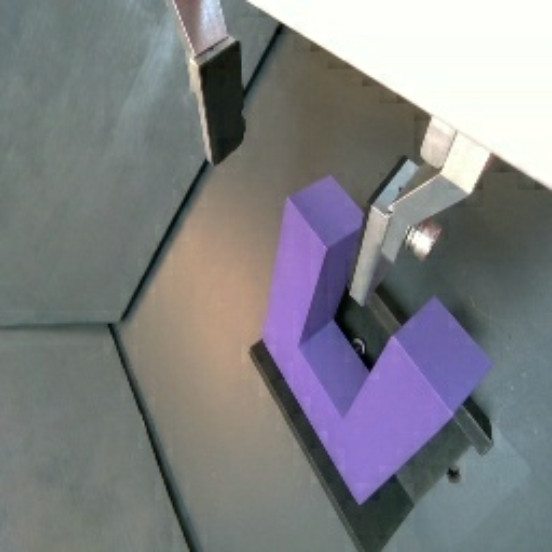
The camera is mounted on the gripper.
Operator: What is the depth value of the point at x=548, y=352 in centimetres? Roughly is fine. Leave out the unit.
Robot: 18
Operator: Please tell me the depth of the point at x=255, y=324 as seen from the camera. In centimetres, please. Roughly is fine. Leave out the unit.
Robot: 28
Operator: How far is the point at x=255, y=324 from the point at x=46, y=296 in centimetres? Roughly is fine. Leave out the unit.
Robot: 24
